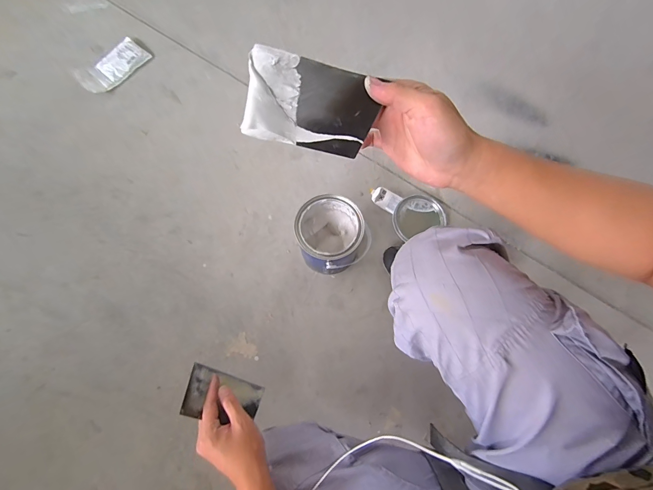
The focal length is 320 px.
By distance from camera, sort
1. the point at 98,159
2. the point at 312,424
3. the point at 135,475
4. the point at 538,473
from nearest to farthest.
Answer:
the point at 538,473 < the point at 312,424 < the point at 135,475 < the point at 98,159

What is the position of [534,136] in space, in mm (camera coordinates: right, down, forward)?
(615, -320, 940)

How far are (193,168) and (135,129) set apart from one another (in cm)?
21.6

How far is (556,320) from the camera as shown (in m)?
0.318

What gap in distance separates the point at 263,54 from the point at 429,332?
30.6 cm

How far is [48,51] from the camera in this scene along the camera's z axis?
39.76 inches

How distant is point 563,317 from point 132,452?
2.738ft

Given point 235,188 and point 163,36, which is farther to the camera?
point 163,36

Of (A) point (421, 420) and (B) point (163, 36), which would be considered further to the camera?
(B) point (163, 36)

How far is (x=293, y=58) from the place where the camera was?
0.278m

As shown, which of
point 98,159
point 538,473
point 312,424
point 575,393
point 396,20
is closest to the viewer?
point 575,393

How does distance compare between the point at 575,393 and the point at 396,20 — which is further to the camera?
the point at 396,20

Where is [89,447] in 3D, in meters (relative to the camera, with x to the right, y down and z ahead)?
(-0.502, 0.429, 0.675)

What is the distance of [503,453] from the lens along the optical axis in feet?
1.250

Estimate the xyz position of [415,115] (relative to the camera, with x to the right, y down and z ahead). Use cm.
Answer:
(7.9, -11.4, 28.1)

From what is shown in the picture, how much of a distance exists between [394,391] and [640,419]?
44.7cm

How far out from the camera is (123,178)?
0.844 metres

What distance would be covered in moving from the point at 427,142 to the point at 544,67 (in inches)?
38.55

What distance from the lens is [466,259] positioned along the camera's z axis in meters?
0.319

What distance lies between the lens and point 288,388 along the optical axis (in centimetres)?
71.4

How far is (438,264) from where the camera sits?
0.322 metres

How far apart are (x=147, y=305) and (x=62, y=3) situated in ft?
3.602

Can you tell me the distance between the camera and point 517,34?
950 millimetres
